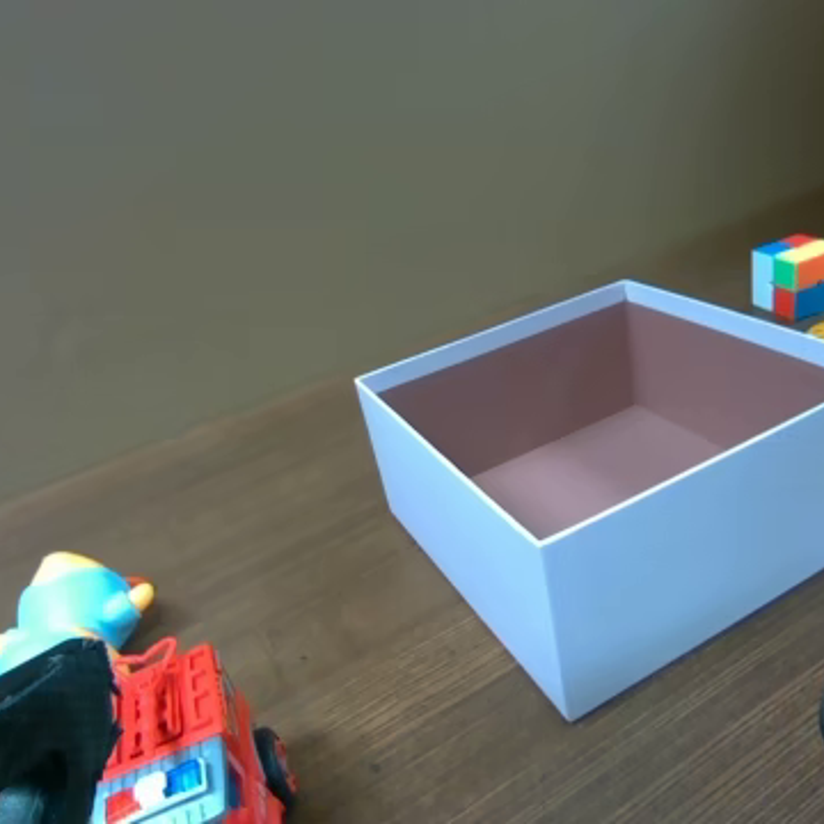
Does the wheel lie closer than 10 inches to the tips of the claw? Yes
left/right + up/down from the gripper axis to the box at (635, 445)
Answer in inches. right 4.0, down 5.9
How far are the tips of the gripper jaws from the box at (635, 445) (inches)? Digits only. 15.1
